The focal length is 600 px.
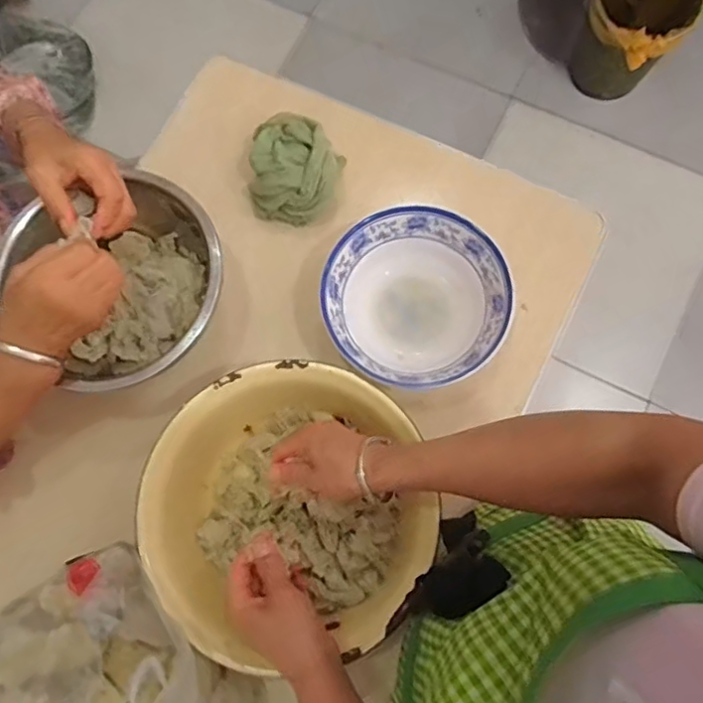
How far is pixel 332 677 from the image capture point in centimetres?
44.4

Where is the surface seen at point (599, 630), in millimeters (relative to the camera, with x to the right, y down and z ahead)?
(112, 125, 271)

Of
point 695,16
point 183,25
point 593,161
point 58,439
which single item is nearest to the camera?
point 58,439

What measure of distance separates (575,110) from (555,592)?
1624 millimetres

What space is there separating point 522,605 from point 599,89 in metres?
1.543

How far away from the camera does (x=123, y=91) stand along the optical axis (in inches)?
69.46

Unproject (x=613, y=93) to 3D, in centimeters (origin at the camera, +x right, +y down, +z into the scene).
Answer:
(65.9, -64.9, 151.5)

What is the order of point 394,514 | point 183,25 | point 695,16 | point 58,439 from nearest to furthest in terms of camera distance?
point 394,514 < point 58,439 < point 695,16 < point 183,25

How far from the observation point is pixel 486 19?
171.5cm

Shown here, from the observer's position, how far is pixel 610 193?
1587 millimetres

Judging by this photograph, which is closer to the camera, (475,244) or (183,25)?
(475,244)

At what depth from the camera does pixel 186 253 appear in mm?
710

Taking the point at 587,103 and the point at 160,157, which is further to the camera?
the point at 587,103

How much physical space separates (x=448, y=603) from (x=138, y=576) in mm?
269

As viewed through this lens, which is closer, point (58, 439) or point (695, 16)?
point (58, 439)

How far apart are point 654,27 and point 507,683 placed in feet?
5.030

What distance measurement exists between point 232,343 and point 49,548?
0.306 meters

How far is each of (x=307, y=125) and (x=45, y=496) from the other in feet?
1.706

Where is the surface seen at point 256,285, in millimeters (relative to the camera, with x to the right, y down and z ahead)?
(-113, -79, 716)

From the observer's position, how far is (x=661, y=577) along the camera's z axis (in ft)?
0.901

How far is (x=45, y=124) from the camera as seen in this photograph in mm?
618

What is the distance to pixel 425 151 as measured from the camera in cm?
73.0

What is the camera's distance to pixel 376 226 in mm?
653
